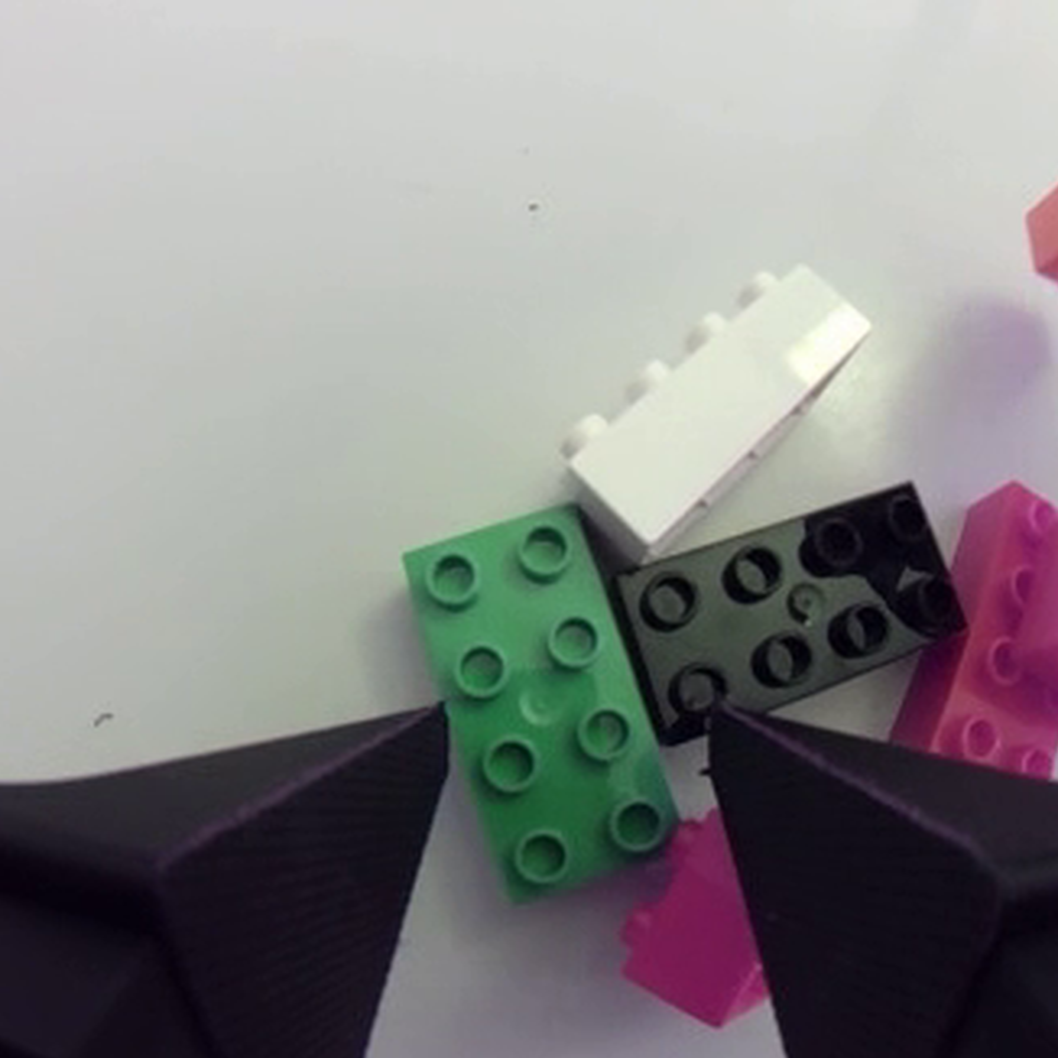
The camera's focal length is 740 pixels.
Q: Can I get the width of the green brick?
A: Looks like 1.2 inches.
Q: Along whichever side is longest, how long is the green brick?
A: I'd put the green brick at 2.4 inches.
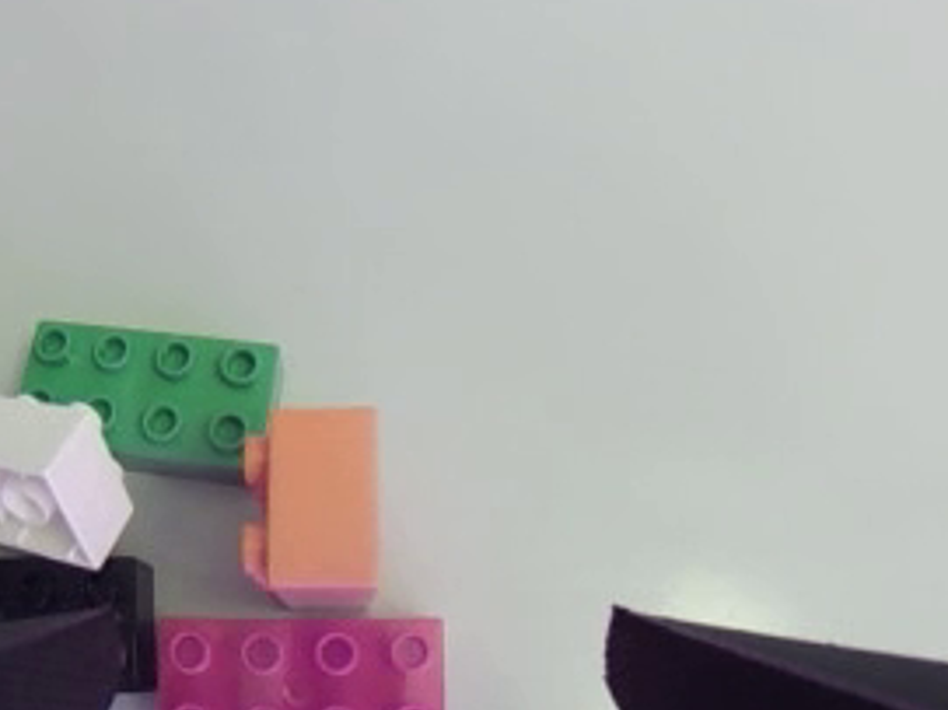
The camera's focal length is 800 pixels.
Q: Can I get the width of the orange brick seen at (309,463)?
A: Looks like 0.7 inches.
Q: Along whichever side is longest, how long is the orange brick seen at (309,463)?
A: I'd put the orange brick seen at (309,463) at 1.3 inches.
